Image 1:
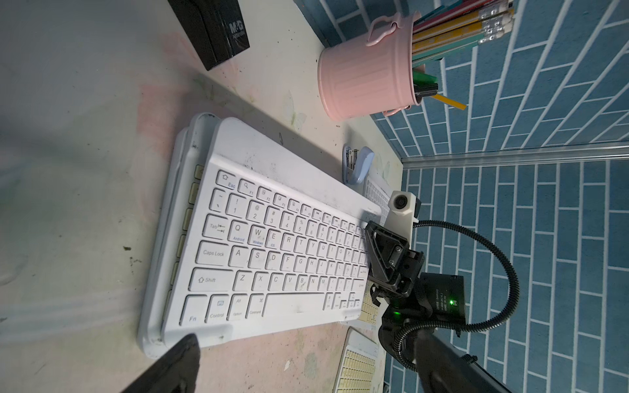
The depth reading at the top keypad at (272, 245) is 0.18 m.
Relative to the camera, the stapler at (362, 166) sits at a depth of 0.35 m.
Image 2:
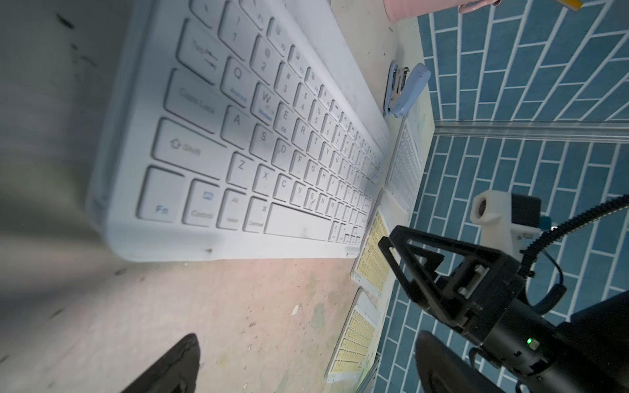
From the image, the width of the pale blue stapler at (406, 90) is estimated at 0.04 m.
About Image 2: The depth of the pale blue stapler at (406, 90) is 0.27 m.
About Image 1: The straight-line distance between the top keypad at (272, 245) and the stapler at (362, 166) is 0.22 m.
